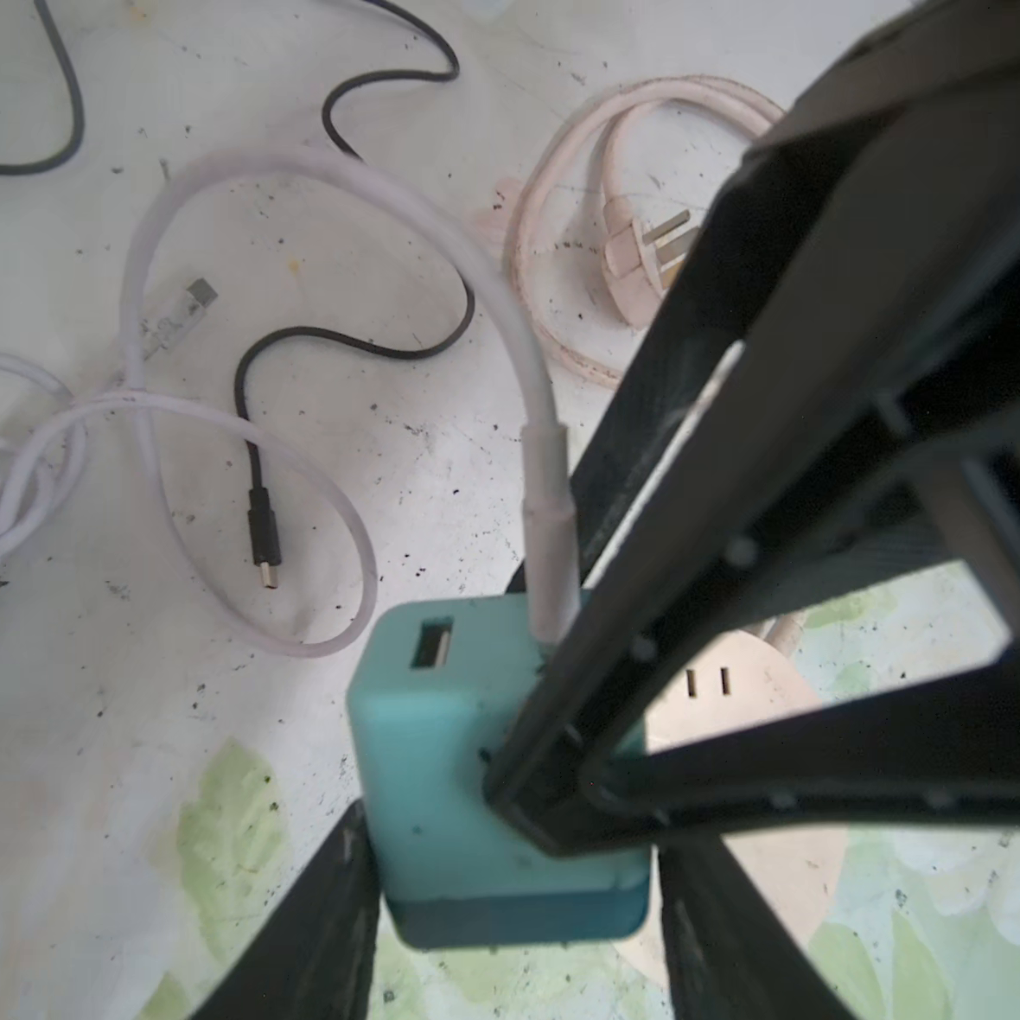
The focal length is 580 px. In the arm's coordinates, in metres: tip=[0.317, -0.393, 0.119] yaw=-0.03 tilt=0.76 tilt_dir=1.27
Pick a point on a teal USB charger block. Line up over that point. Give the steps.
Teal USB charger block: pixel (434, 764)
Spot straight below the gripper: (520, 836)
Error right in the picture ≈ -0.016 m
Error up in the picture ≈ 0.014 m
Picture right, in the arm's axes = (cos(yaw), sin(yaw)) = (cos(-0.03), sin(-0.03)) = (1.000, -0.030)
Picture up, in the arm's axes = (-sin(yaw), cos(yaw)) = (0.030, 1.000)
Move = error right · picture right + error up · picture up = -0.016 · (1.000, -0.030) + 0.014 · (0.030, 1.000) = (-0.016, 0.014) m
Goal = tip + move = (0.317, -0.393) + (-0.016, 0.014) = (0.301, -0.379) m
Length of the move = √((-0.016)² + 0.014²) = 0.021 m
Lined up before the move (within 0.02 m)? 0.021 ≥ 0.02, so no
